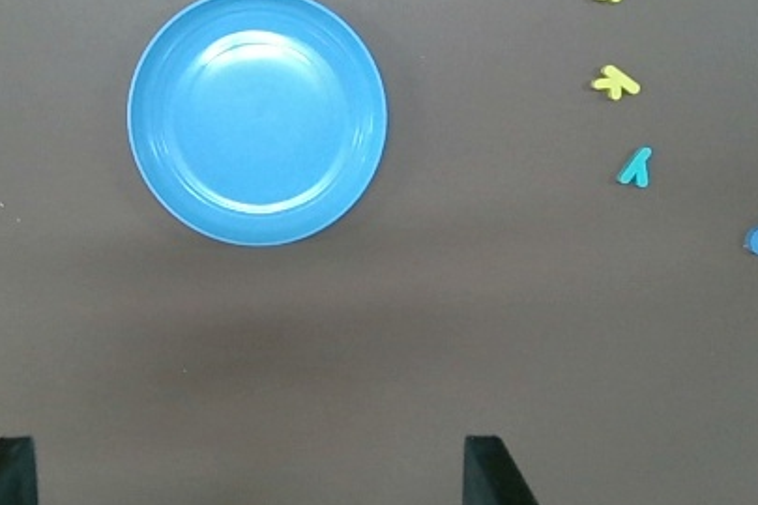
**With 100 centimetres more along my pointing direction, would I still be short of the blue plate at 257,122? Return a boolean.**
False

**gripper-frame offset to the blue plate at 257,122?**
Left: 2.2 centimetres / up: 7.0 centimetres / forward: 41.5 centimetres

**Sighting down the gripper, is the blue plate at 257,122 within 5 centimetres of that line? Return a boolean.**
False

